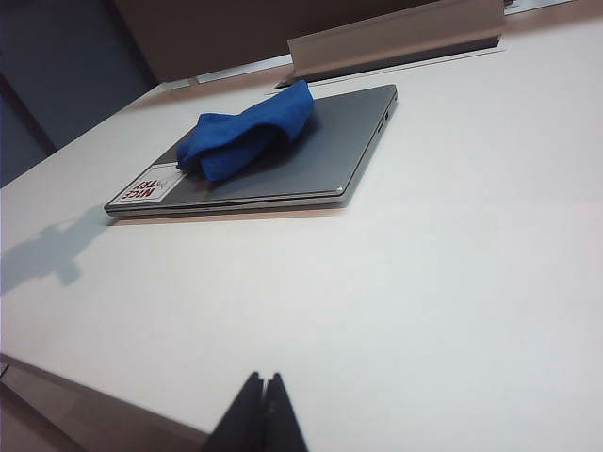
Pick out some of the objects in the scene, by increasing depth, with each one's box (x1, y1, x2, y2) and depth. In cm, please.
1. gray laptop: [105, 85, 397, 217]; 42.3 cm
2. blue cloth: [177, 80, 314, 181]; 45.9 cm

